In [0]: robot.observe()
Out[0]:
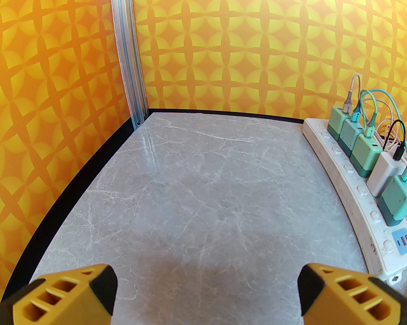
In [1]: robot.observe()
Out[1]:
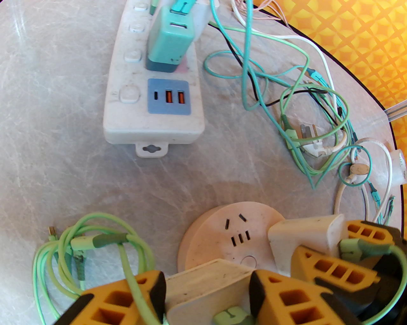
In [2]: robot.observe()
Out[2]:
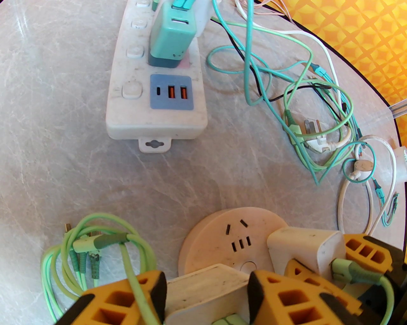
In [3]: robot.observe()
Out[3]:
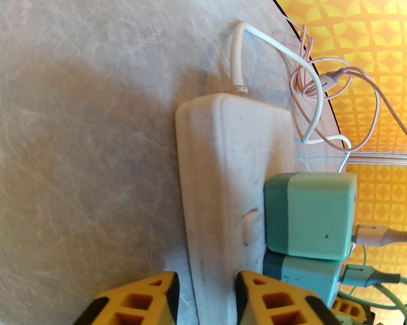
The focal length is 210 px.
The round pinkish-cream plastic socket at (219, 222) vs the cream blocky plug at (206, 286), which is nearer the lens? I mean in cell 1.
The cream blocky plug.

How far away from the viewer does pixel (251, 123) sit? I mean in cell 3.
9.1 cm.

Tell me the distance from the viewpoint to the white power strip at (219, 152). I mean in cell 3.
8.0 cm.

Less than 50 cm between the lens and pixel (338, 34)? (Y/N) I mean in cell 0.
Y.

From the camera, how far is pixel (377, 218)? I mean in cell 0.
16.7 cm.

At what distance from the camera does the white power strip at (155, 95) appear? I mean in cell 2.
15.1 cm.

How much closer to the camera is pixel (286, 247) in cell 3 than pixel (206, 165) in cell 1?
9.4 cm.

